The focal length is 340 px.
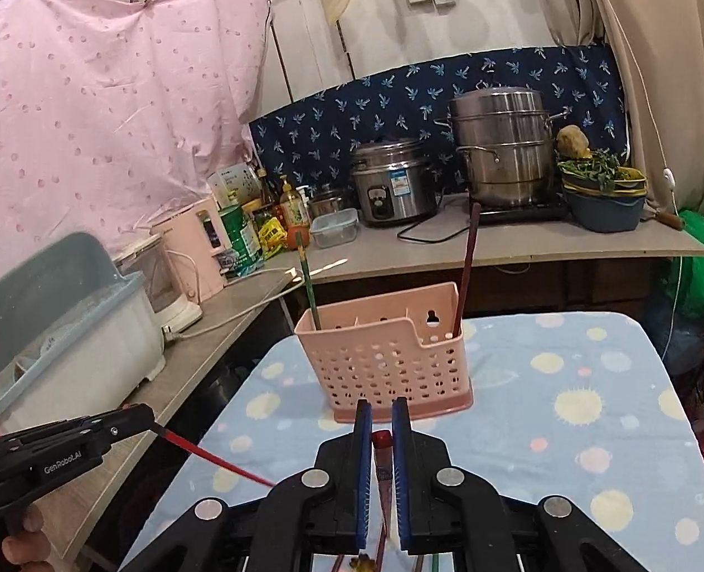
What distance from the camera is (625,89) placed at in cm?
72.1

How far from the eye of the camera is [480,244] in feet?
2.519

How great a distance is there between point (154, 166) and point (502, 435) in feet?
3.528

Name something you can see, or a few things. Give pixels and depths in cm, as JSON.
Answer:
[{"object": "pink holder", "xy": [387, 366], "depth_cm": 37.5}]

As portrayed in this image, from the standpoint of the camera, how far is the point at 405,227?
3.347 ft

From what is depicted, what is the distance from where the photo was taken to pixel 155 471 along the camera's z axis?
663 millimetres

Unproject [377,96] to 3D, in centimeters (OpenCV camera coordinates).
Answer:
(7.8, -69.2, 112.2)

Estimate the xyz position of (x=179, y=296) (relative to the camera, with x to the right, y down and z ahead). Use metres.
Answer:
(-0.417, 0.016, 0.761)

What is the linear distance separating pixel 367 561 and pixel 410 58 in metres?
1.442

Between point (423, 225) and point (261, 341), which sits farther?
point (423, 225)

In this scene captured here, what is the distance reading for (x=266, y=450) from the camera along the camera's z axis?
41.9 centimetres

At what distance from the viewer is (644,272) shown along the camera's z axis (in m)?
0.668

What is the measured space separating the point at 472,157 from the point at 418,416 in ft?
2.316

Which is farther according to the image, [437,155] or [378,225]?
[437,155]

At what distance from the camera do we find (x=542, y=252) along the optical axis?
0.656 metres

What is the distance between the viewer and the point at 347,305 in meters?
0.424

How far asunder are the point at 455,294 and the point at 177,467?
0.737 m

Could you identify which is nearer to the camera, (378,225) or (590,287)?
(590,287)
